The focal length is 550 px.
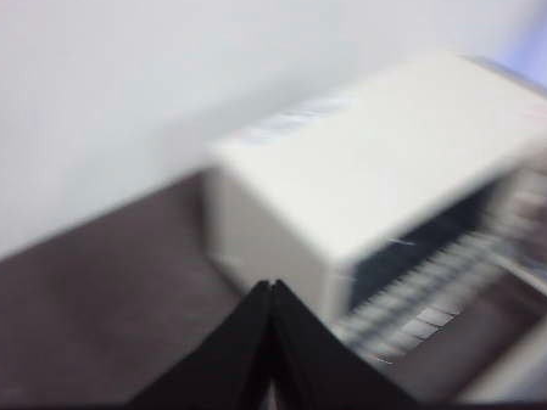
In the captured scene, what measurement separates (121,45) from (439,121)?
37.4 centimetres

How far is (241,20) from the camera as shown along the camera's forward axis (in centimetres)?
72.6

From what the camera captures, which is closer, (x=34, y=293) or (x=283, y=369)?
(x=283, y=369)

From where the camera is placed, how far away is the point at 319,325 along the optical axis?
106mm

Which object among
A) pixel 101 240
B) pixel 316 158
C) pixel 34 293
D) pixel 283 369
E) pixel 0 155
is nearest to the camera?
pixel 283 369

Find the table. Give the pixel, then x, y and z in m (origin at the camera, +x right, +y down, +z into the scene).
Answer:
(55, 310), at (-0.263, 0.128, 0.673)

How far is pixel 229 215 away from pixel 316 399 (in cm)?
53.3

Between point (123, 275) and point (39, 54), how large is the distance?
0.287 meters

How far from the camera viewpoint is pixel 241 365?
90 mm

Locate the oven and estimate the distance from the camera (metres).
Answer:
[383, 156], 0.556 metres

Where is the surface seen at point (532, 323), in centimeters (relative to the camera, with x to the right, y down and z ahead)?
(30.5, 13.9, 66.0)

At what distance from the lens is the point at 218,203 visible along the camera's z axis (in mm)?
624

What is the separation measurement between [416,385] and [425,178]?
23.0 cm

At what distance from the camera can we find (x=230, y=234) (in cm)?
63.0

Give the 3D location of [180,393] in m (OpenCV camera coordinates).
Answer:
(-0.014, 0.028, 0.083)

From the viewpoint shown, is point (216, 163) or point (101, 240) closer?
point (216, 163)

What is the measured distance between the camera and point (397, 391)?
0.274 feet

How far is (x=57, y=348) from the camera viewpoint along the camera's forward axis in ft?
2.091

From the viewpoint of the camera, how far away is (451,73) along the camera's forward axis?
66.6cm
